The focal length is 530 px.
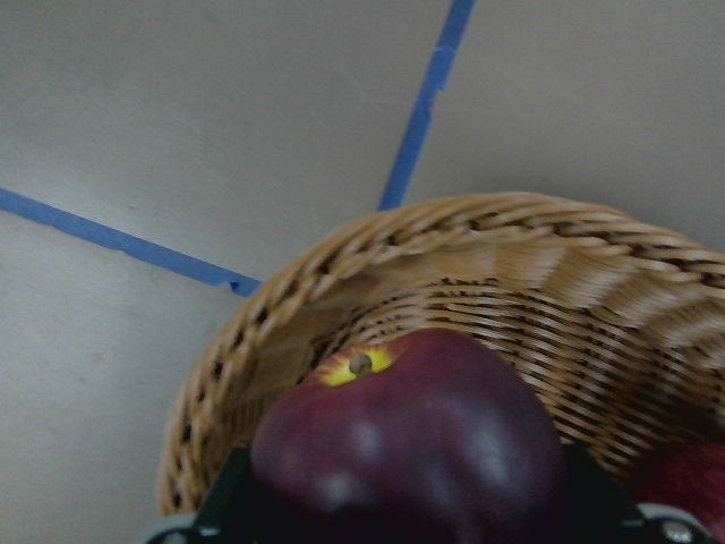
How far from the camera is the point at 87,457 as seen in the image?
0.873 feet

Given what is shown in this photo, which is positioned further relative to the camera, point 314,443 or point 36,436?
point 36,436

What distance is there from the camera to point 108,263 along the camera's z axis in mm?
254

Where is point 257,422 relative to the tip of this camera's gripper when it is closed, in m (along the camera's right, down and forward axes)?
(-0.058, 0.006, 0.064)

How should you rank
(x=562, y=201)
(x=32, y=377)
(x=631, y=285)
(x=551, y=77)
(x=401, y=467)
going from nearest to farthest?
(x=401, y=467)
(x=562, y=201)
(x=631, y=285)
(x=551, y=77)
(x=32, y=377)

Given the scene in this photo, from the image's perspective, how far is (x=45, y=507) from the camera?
0.270 metres

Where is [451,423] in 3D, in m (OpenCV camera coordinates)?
(0.021, 0.035, 0.124)

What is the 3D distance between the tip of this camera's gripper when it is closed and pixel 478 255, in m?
0.086

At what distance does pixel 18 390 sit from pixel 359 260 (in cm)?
20.2

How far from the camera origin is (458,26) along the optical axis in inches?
9.36

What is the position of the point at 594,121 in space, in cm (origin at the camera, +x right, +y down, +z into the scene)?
(10.5, -7.0, 24.0)

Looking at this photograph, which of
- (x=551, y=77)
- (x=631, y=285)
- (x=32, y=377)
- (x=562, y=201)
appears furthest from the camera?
(x=32, y=377)

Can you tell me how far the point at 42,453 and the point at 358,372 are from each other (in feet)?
0.693

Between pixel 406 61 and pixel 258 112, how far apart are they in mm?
72

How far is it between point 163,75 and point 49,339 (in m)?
0.140

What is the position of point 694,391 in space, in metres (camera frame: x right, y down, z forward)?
(0.152, 0.054, 0.241)

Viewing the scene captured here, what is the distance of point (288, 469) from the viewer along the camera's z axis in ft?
0.419

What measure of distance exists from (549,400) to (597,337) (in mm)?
36

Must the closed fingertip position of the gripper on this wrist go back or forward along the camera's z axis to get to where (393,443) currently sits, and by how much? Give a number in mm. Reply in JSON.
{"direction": "back", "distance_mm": 38}

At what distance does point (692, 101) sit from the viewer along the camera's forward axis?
23.8 centimetres

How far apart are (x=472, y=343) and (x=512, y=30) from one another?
0.161 meters

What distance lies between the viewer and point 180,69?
0.243m

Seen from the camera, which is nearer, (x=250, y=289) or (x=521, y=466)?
(x=521, y=466)

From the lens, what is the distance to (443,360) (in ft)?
0.455

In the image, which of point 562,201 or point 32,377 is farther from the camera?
point 32,377

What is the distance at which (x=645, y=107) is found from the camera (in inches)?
9.39

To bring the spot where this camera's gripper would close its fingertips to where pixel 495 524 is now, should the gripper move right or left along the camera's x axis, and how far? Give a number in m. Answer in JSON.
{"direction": "right", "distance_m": 0.018}
